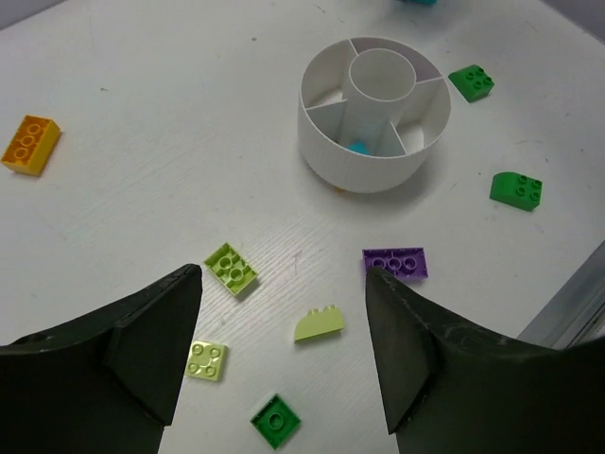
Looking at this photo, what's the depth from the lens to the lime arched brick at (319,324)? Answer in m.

around 0.337m

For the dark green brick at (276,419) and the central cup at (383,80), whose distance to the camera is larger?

the central cup

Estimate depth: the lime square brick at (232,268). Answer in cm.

around 36.7cm

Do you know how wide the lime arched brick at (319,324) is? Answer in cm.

around 2.5cm

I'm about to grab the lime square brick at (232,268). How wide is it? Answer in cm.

around 3.3cm

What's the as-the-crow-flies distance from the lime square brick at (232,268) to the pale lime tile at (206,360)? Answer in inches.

around 3.5in

